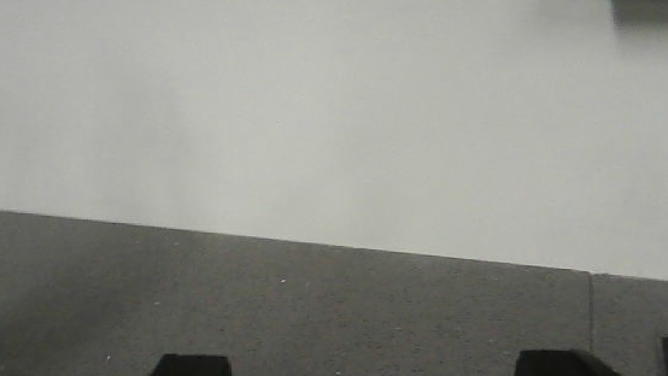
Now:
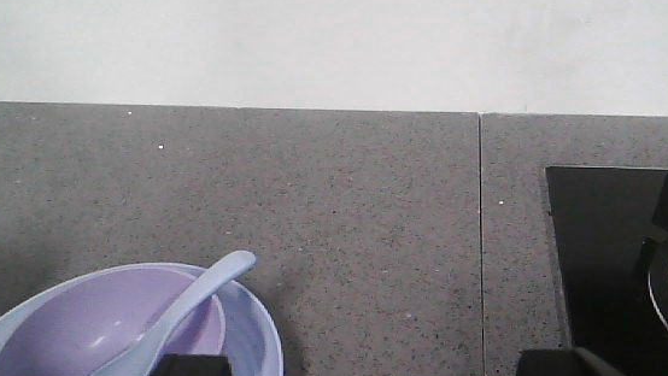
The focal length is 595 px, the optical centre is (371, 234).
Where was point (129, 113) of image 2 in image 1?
[258, 246]
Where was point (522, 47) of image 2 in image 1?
[637, 214]
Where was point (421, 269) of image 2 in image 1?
out of view
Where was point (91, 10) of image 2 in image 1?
[240, 158]
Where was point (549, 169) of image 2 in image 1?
[666, 340]
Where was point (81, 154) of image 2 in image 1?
[213, 282]
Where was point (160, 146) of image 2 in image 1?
[283, 280]
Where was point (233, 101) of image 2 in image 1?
[350, 242]
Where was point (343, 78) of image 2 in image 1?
[455, 230]
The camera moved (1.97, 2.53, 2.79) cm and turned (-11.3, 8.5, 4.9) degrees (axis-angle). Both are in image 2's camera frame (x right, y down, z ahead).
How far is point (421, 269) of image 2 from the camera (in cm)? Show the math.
Match in image 1: out of view, so can't triangulate
Estimated depth ≈ 47.8 cm
